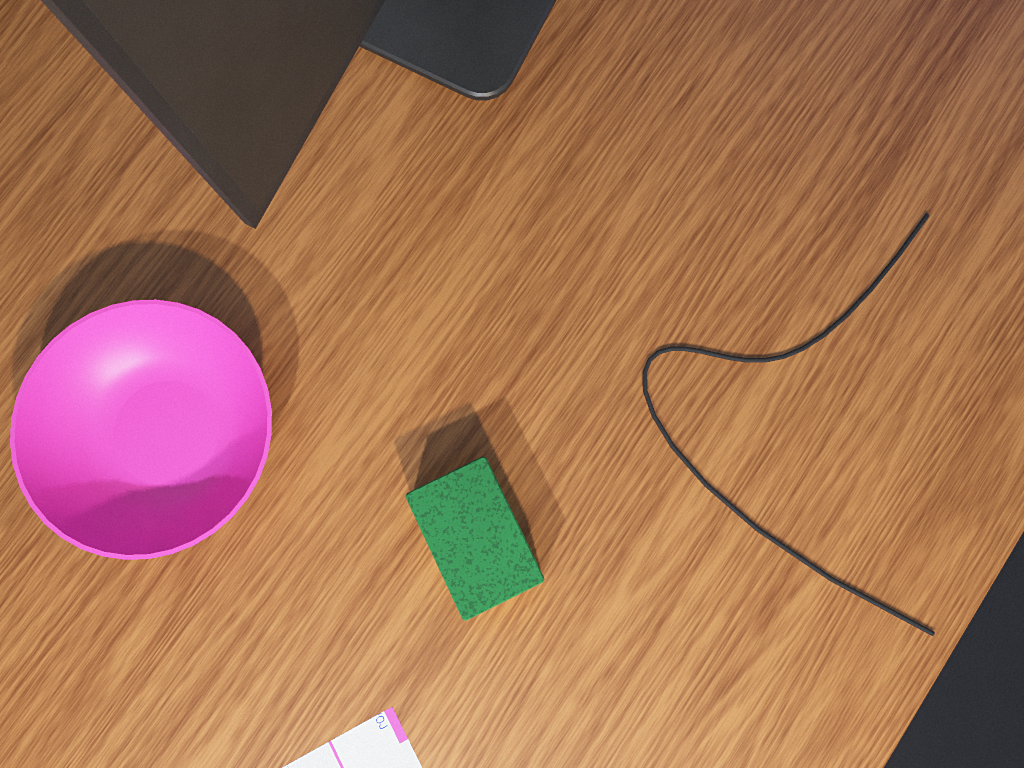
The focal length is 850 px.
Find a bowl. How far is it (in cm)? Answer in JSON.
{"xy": [141, 429], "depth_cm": 61.0}
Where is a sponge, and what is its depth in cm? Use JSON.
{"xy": [474, 538], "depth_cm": 56.6}
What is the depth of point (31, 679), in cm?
58.8
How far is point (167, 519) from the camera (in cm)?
58.9
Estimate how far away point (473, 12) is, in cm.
65.2
